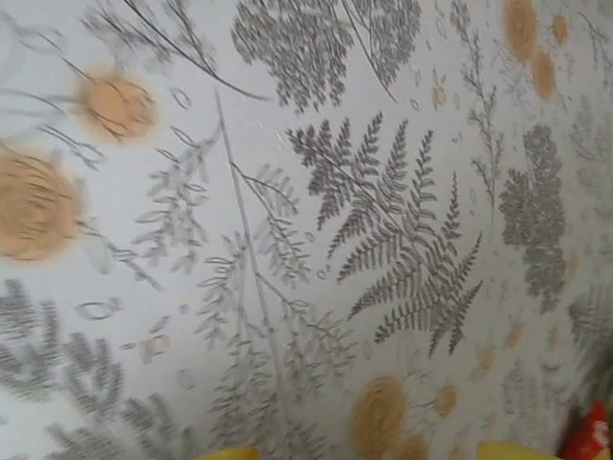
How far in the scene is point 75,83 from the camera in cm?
16.0

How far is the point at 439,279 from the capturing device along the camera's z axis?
0.916ft

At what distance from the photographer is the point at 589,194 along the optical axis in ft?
1.34

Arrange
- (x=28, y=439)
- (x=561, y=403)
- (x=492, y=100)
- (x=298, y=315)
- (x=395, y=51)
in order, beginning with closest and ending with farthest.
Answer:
(x=28, y=439)
(x=298, y=315)
(x=395, y=51)
(x=492, y=100)
(x=561, y=403)

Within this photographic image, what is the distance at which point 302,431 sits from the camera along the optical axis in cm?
22.1

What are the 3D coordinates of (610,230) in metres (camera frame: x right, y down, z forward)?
(0.259, -0.001, 0.444)

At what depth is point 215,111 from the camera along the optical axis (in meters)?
0.19

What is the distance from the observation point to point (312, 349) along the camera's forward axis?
0.22 m

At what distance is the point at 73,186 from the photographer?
16.0 cm

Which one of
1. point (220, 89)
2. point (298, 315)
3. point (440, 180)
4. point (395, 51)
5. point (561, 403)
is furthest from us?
point (561, 403)

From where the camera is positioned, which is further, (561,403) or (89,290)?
(561,403)

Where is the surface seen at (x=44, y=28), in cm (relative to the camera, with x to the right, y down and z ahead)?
(-6.8, -5.3, 15.5)

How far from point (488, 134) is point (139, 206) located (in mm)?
207

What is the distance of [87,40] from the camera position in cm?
16.2

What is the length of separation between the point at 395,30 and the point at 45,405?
0.657 ft

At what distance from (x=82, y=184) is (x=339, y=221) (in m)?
0.10

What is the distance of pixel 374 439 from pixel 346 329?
6.0cm

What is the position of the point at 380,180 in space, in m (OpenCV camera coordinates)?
(0.033, -0.022, 0.245)

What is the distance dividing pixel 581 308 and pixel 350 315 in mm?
264

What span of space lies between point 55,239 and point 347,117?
12.3 cm

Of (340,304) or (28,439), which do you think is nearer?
(28,439)

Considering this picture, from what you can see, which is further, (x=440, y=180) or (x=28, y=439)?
(x=440, y=180)

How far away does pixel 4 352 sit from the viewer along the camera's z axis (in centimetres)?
15.0
